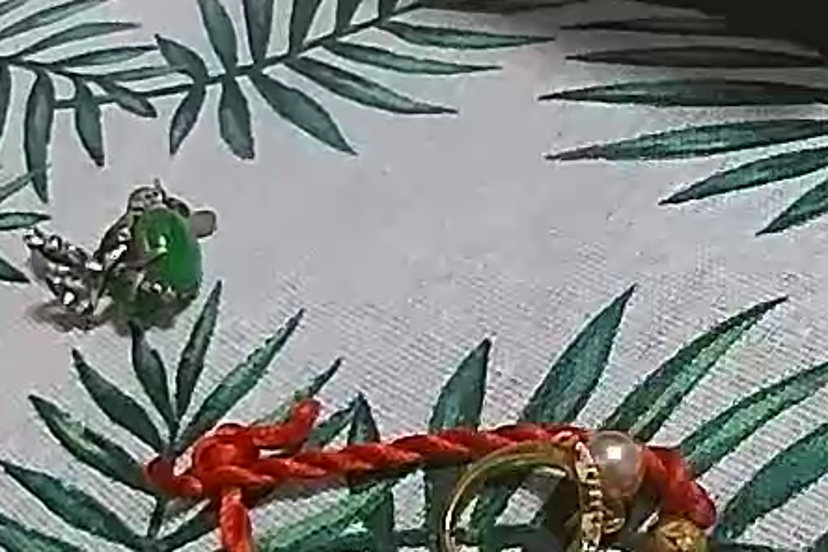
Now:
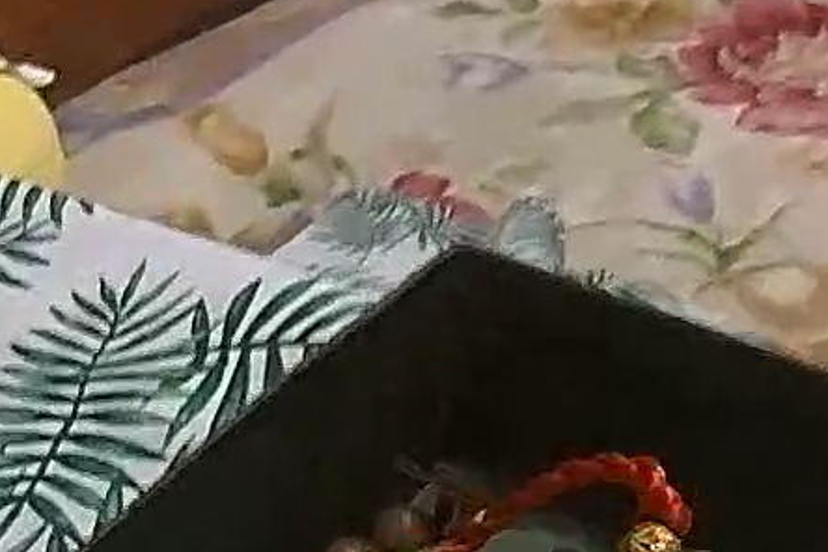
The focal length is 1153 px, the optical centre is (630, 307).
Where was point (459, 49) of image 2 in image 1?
out of view
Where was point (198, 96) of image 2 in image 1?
out of view
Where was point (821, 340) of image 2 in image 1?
out of view
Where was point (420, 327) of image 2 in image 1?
out of view
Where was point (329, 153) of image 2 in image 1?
out of view
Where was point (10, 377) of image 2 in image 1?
out of view
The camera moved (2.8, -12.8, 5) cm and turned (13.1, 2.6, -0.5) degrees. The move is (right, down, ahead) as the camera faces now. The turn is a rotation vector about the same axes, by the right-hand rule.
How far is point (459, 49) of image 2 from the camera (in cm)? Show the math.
In image 1: out of view, so can't triangulate
Depth ~ 107.1 cm
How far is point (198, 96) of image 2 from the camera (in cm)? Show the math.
In image 1: out of view, so can't triangulate
Depth ~ 91.0 cm
